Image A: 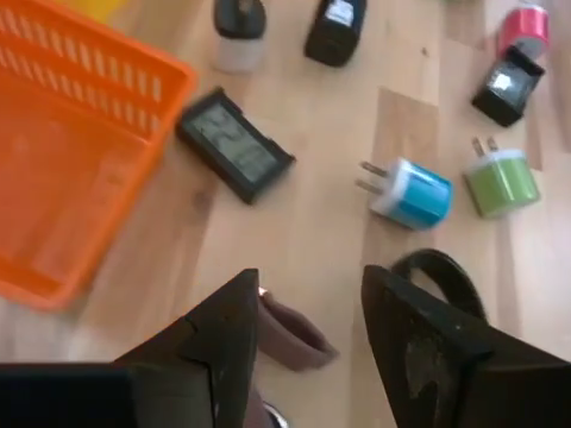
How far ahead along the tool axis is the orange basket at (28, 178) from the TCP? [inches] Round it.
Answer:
That'd be 3 inches.
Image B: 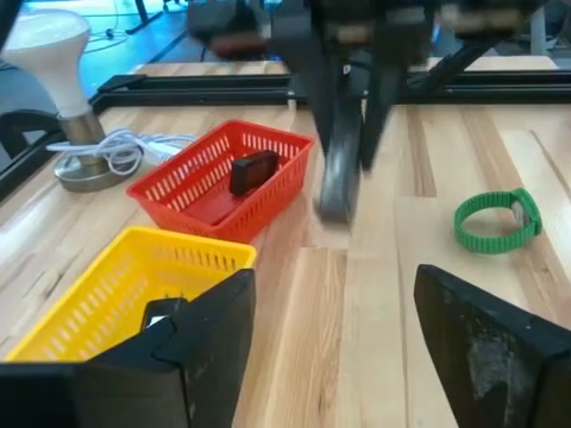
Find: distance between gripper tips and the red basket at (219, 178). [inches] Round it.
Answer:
It's 14 inches.
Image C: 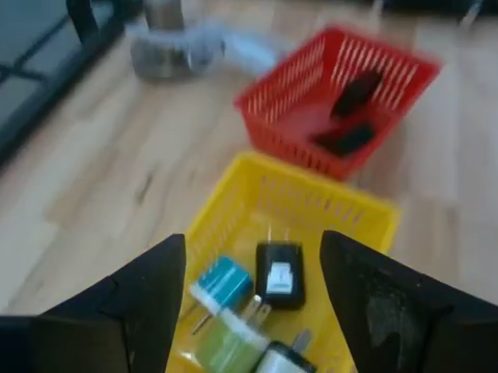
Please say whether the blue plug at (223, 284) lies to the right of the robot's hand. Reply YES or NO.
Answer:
NO
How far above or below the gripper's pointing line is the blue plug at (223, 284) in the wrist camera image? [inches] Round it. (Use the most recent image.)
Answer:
The blue plug at (223, 284) is 3 inches down.
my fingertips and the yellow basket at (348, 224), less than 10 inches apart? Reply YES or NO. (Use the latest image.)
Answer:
YES
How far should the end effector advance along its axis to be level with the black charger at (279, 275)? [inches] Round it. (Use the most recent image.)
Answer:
3 inches more.
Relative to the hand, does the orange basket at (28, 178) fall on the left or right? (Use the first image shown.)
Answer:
Left!
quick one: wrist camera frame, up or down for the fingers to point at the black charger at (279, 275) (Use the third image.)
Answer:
Move down in the image.
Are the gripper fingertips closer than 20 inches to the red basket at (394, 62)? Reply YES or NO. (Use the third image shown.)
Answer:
YES
